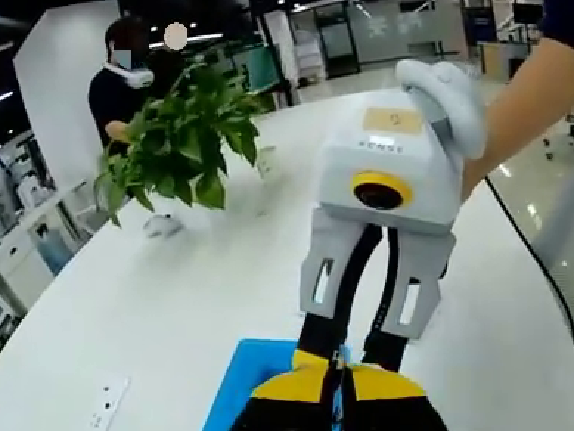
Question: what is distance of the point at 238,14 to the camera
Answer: Around 162.4 cm.

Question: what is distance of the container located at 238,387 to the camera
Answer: Around 29.4 cm.

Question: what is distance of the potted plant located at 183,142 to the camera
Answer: Around 52.3 cm.

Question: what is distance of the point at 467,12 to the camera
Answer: Around 432.9 cm.

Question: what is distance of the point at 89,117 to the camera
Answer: Around 259.2 cm.

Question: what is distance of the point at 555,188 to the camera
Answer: Around 150.4 cm.

